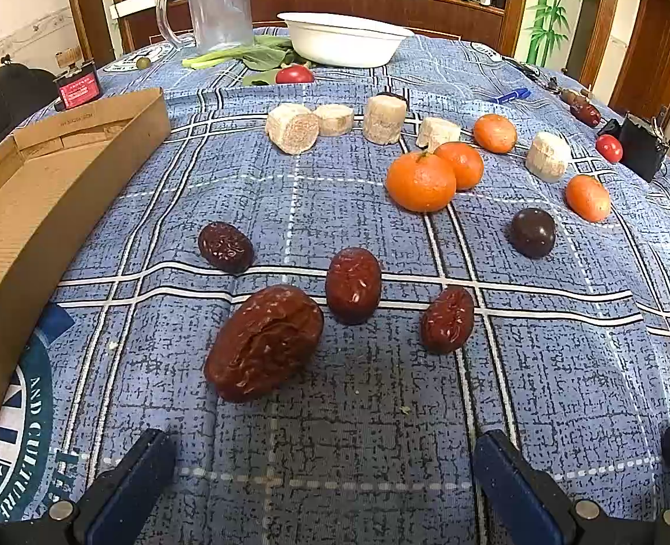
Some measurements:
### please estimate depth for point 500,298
148 mm

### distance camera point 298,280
150 mm

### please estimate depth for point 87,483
87 mm

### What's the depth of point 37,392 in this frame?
108 mm

